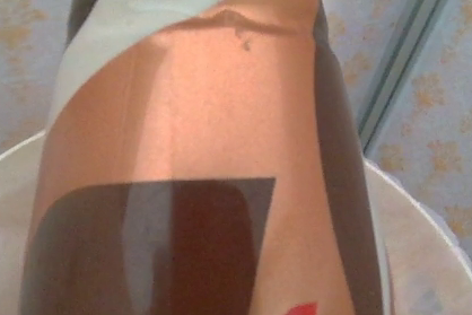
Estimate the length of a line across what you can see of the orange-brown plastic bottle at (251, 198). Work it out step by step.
Real size ≈ 4.8 cm
Opposite edges: (35, 198), (368, 198)
Apparent size = 368 - 35 = 333 px
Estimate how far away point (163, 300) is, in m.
0.052
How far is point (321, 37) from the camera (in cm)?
6.4
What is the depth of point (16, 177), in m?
0.237
